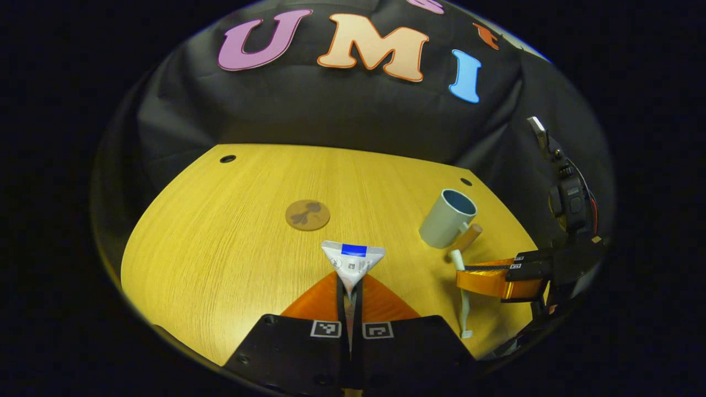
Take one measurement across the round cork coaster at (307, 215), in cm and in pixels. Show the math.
Actual size ≈ 8.2 cm
Opposite edges: (285, 215), (330, 215)
Apparent size = 330 − 285 = 45 px
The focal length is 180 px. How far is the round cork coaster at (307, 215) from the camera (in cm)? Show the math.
Distance from the camera = focal length × actual size / apparent size = 180 × 8.2 / 45 = 32.8 cm
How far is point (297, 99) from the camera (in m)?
0.42
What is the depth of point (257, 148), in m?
0.50
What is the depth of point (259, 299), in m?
0.17
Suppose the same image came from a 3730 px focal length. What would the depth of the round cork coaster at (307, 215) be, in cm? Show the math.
Distance from the camera = focal length × actual size / apparent size = 3730 × 8.2 / 45 = 679.7 cm
